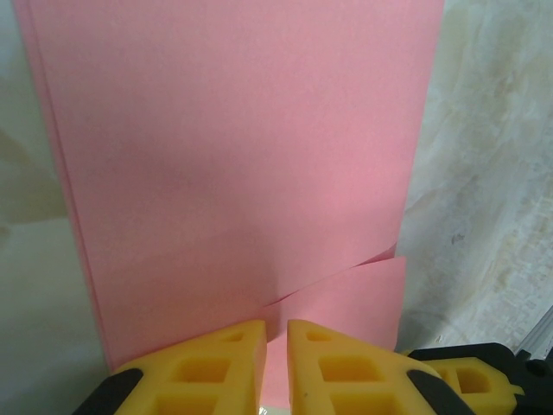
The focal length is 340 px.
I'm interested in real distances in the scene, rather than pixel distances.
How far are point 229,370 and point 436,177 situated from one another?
0.104m

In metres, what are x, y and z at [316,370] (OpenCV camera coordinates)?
(0.009, 0.030, 0.064)

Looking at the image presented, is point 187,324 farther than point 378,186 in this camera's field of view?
No

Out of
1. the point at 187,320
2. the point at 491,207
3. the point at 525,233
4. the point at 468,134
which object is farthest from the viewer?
the point at 525,233

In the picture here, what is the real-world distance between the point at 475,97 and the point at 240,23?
0.345ft

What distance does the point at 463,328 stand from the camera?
0.722 feet

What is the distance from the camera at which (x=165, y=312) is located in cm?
7.2

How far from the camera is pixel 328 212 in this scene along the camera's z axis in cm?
9.4

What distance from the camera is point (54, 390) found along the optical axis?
6.2cm

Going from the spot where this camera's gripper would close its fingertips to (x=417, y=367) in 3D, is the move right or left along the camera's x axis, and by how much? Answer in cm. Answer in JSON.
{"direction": "right", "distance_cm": 2.7}

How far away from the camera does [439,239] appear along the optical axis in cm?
14.8

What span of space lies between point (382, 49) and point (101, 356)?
0.095 m

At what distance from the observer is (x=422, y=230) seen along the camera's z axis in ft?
0.441

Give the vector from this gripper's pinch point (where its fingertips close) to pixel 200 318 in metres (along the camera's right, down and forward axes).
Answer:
(-0.017, -0.009, -0.016)

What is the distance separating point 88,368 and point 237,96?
0.060 meters

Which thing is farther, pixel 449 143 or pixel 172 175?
pixel 449 143

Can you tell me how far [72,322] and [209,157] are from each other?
3.9 centimetres

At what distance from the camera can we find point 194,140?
63 mm

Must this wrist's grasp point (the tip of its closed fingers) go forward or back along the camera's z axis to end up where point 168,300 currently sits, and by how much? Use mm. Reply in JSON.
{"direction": "back", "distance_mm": 23}

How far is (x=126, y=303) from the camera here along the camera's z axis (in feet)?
0.215

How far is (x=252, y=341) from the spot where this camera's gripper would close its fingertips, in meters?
0.020

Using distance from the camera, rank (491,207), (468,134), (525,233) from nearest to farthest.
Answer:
(468,134)
(491,207)
(525,233)

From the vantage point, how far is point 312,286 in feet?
0.329

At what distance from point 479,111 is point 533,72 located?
0.048 meters

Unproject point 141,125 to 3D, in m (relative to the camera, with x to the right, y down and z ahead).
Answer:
(-0.022, -0.014, 0.056)

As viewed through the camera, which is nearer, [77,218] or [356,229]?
[77,218]

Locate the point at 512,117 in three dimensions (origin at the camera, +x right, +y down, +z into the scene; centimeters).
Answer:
(11.1, -4.3, 15.5)
